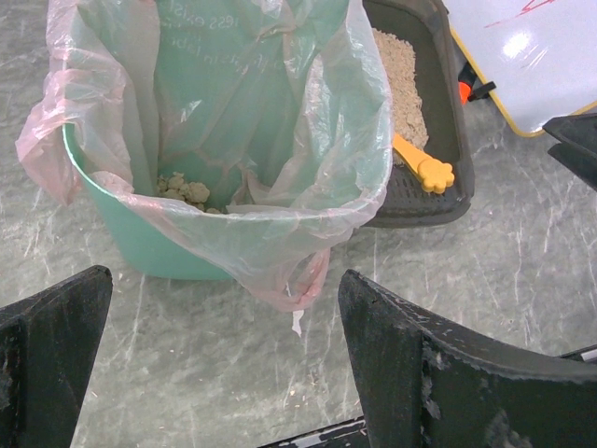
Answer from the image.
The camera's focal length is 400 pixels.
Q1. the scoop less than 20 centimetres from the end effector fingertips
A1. no

